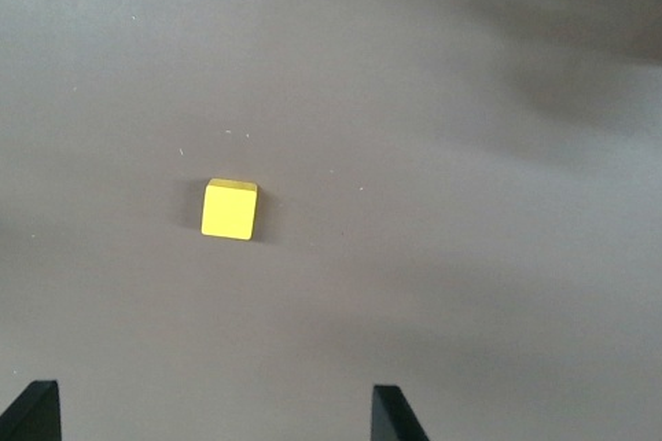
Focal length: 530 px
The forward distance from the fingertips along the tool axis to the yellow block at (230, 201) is 14.4 inches.
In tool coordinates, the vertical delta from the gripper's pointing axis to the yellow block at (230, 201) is 0.8 inches up.
